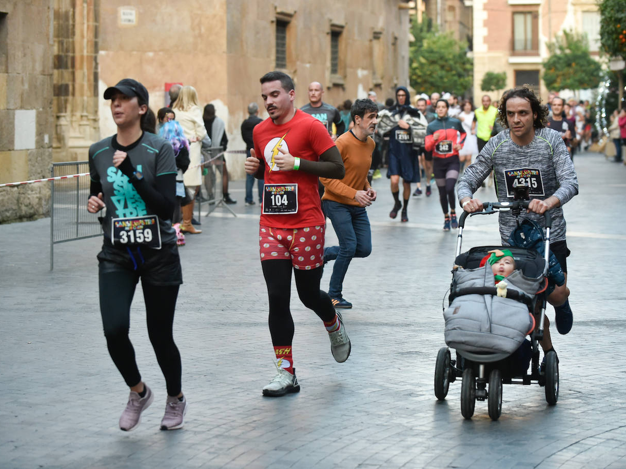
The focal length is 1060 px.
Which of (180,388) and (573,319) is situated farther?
(573,319)

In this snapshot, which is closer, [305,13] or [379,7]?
[305,13]

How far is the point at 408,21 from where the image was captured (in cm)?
4467

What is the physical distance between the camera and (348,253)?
353 inches

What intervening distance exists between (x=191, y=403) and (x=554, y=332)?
3.22 m

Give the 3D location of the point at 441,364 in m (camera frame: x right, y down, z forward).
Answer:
(0.71, 0.72, 5.88)

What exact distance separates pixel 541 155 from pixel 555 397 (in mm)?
1400

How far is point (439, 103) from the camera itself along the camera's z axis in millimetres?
16196

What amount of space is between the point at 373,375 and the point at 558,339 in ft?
5.81

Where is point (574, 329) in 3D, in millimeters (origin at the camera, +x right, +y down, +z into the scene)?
(1970, 718, 8009)

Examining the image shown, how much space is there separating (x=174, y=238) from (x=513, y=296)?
1.78 meters

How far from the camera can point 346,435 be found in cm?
529

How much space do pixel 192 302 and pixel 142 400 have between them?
3.95 metres

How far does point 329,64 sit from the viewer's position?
3216 centimetres

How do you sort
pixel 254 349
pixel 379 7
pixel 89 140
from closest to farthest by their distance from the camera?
pixel 254 349 < pixel 89 140 < pixel 379 7

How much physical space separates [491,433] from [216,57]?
2025cm

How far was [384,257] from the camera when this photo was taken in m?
12.2

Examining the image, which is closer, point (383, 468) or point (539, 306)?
point (383, 468)

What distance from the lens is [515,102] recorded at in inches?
241

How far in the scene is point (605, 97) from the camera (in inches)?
1640

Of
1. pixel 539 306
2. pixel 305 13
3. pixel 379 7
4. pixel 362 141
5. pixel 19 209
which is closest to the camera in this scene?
pixel 539 306

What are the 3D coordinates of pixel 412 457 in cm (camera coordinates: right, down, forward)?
(46, 103, 493)

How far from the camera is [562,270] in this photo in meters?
6.39
